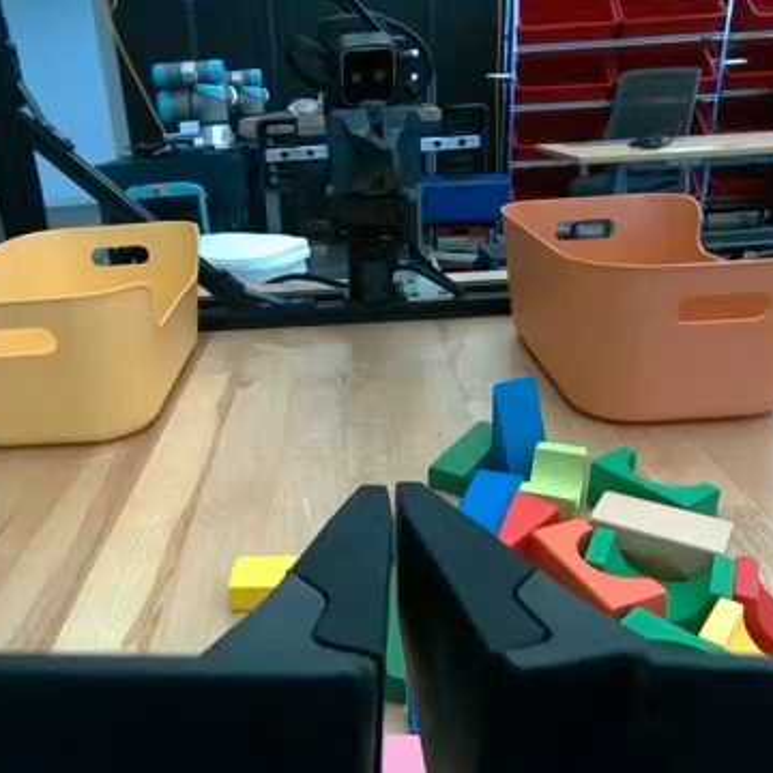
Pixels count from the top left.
Q: tcp to the yellow bar block at (258, 570) along the approach axis, how far
Use cm.
A: 20.1 cm
Q: What left-right shift would put the TCP in line with the yellow bar block at (258, 570)? Use cm.
A: left 4.3 cm
Q: Find how much the yellow bar block at (258, 570) is above or below the end effector axis, per the wrist camera. Use cm.
A: down 15.3 cm
